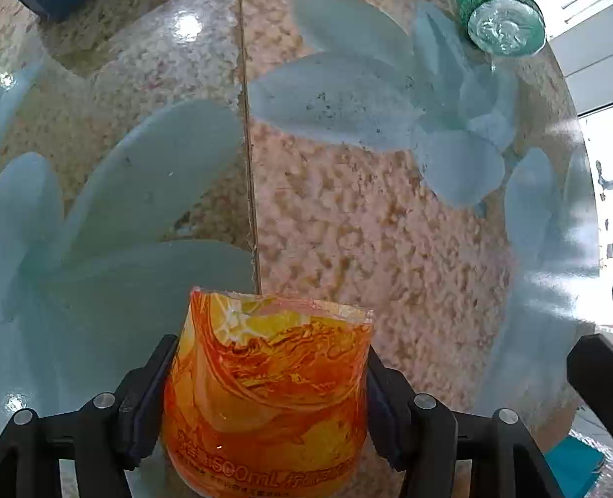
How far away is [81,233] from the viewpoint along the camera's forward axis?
0.345ft

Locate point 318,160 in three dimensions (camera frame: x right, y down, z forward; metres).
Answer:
(0.006, -0.039, 0.129)

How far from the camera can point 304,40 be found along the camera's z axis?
0.424ft

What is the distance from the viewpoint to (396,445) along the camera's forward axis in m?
0.06

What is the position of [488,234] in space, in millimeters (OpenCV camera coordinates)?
(105, -9, 152)

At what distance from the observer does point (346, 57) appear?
13.4 cm

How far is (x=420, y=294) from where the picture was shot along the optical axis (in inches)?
5.51

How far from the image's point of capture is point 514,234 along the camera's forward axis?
0.519ft

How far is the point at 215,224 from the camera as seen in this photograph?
0.390ft

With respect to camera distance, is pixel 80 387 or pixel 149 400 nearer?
pixel 149 400

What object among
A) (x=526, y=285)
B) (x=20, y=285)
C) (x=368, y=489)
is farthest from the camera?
(x=526, y=285)

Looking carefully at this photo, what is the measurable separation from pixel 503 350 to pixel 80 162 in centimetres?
25.4

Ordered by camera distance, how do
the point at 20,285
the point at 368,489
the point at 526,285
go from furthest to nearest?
the point at 526,285 > the point at 368,489 > the point at 20,285

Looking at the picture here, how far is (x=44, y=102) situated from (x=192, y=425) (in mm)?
164

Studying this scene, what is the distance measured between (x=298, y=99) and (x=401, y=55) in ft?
0.24

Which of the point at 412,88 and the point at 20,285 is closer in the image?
the point at 20,285

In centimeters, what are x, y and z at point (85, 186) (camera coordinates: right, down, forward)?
(-9.5, -2.9, 10.6)

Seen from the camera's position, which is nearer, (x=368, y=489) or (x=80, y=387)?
(x=80, y=387)

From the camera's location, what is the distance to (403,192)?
5.46 inches

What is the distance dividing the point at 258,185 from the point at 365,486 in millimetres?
173

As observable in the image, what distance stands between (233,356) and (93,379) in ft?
0.32

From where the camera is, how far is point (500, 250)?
6.08 inches

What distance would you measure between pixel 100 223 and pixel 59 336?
2.26 inches
